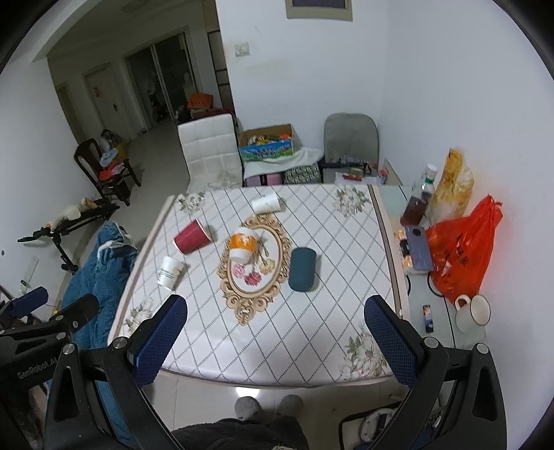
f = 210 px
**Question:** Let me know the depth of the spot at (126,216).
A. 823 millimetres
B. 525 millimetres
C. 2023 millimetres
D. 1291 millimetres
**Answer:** C. 2023 millimetres

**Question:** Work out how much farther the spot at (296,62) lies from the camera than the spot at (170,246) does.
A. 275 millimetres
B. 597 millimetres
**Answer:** A. 275 millimetres

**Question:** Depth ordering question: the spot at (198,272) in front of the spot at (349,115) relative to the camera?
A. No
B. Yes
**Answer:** B. Yes

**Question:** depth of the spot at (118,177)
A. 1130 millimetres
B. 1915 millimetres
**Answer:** B. 1915 millimetres

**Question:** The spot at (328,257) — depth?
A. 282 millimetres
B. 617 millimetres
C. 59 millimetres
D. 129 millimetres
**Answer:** B. 617 millimetres

